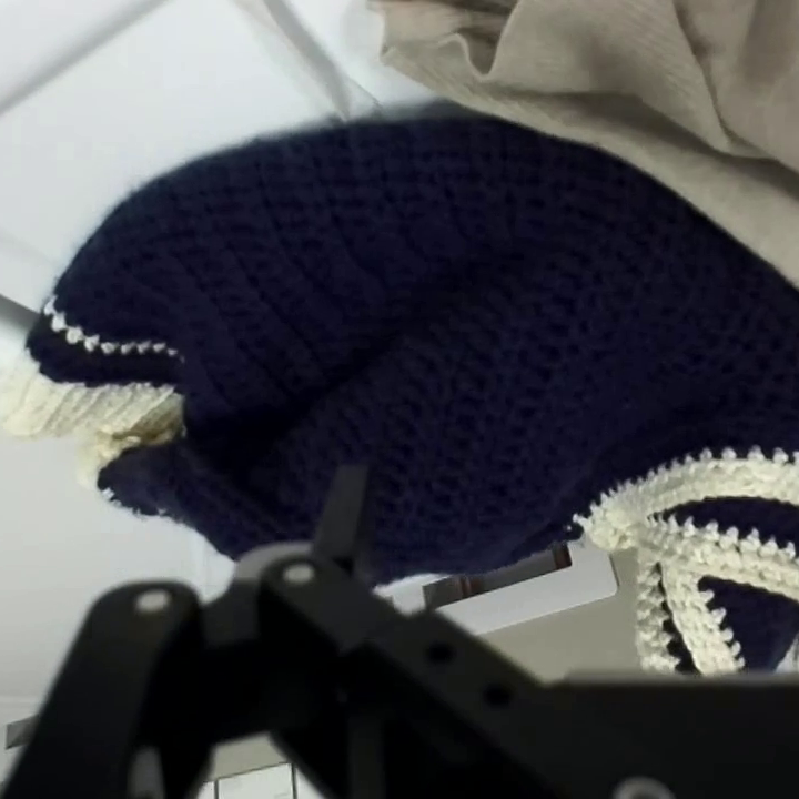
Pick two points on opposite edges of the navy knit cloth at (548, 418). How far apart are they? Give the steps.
Actual size ≈ 15.1 cm
Edges: (510, 563), (617, 161)
Apparent size = sqrt((617 - 510)^2 + (563 - 161)^2) = 416 px
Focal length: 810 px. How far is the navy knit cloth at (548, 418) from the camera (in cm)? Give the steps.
Depth = focal length * actual size / apparent size = 810 * 15.1 / 416 = 29.4 cm
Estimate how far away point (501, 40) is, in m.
0.24
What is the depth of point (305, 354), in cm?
29.9
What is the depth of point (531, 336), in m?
0.27
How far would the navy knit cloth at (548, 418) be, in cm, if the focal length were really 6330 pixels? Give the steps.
Depth = focal length * actual size / apparent size = 6330 * 15.1 / 416 = 229.8 cm
